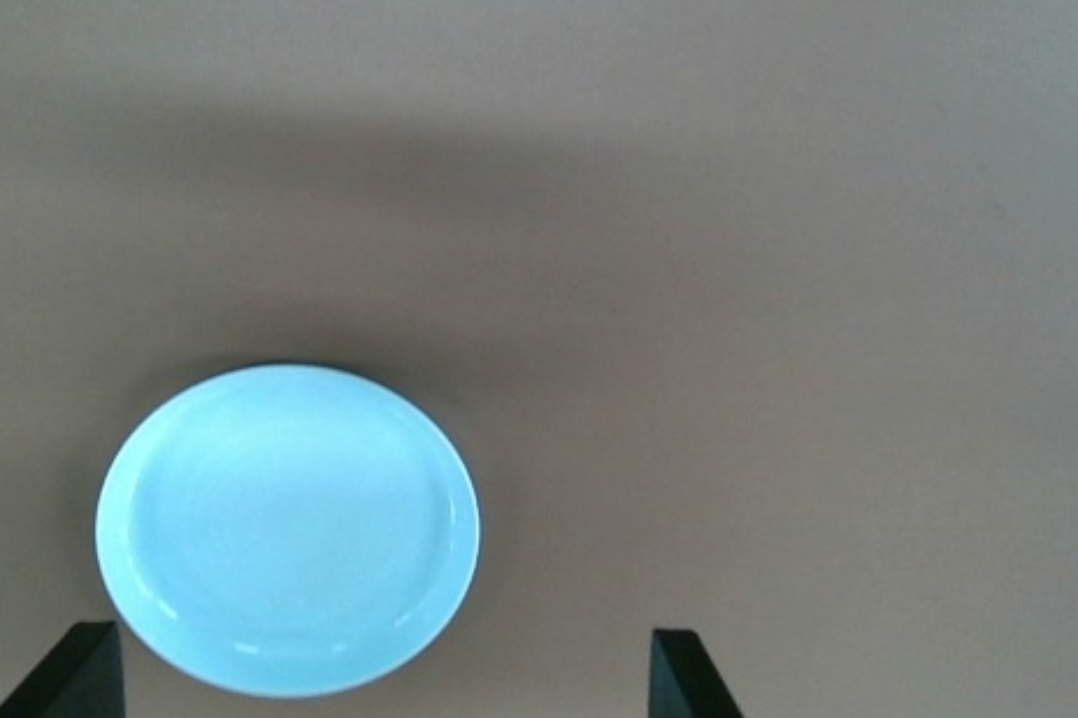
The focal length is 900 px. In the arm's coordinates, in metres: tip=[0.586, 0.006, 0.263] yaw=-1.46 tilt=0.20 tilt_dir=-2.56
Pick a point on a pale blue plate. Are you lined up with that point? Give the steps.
Pale blue plate: at (291, 517)
Spot straight below the gripper: (371, 287)
Gap right in the picture ≈ -0.045 m
Gap up in the picture ≈ -0.117 m
Picture right, in the arm's axes = (cos(yaw), sin(yaw)) = (cos(-1.46), sin(-1.46)) = (0.111, -0.994)
Picture up, in the arm's axes = (-sin(yaw), cos(yaw)) = (0.994, 0.111)
Move = gap right · picture right + gap up · picture up = -0.045 · (0.111, -0.994) + (-0.117) · (0.994, 0.111) = (-0.121, 0.032) m
Target = tip + move = (0.586, 0.006) + (-0.121, 0.032) = (0.465, 0.038) m
Distance to move = √((-0.121)² + 0.032²) = 0.125 m
Lined up (within 0.02 m)? 0.125 ≥ 0.02, so no
